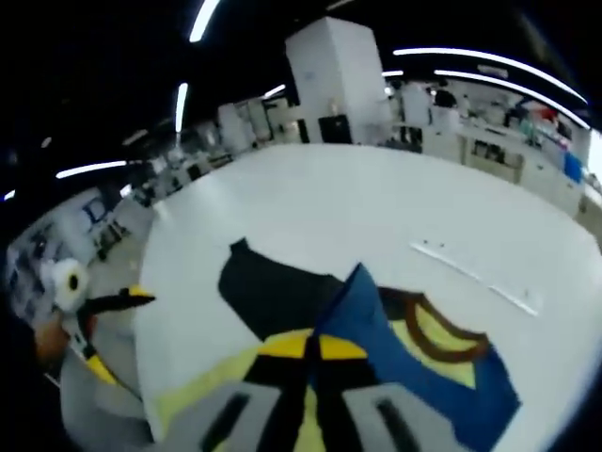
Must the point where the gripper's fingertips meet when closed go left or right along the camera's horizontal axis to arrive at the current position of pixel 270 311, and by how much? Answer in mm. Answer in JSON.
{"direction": "left", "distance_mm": 70}

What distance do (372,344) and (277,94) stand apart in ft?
20.982

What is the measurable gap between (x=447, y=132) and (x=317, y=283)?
6.984ft

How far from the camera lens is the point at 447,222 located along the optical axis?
1.184 ft

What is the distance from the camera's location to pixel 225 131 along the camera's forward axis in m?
4.716

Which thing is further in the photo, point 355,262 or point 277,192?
point 277,192

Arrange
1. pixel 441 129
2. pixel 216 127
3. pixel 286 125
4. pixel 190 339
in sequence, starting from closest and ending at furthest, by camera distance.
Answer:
1. pixel 190 339
2. pixel 441 129
3. pixel 216 127
4. pixel 286 125

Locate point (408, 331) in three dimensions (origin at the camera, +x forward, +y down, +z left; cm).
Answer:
(21.2, 11.2, -12.8)

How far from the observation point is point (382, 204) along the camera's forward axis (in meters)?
0.468

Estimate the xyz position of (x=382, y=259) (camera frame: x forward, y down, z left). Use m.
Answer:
(0.328, 0.027, -0.128)

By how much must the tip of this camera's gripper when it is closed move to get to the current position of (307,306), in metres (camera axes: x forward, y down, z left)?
(0.154, 0.037, 0.014)

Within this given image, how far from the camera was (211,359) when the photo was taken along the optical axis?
0.767ft

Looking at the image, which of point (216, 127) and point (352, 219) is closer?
point (352, 219)

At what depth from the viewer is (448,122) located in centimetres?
135.3

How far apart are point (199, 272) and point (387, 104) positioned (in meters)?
2.477

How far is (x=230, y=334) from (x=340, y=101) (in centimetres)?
270.3

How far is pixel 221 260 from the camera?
0.424 m

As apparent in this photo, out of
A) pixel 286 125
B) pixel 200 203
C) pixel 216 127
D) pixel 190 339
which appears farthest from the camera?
pixel 286 125

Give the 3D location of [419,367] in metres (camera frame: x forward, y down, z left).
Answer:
(0.168, 0.142, -0.128)

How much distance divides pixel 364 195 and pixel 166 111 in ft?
17.849

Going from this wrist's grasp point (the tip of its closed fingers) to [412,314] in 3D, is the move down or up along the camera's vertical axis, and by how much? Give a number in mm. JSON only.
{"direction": "down", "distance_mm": 40}

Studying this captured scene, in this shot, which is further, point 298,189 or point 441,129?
point 441,129

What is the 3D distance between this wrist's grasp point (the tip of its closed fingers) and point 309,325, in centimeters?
14.0

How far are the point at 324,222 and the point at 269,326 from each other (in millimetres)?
270

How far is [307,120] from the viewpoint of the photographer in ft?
8.585

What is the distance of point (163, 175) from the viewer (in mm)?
3769

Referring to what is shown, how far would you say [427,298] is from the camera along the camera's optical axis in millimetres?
238
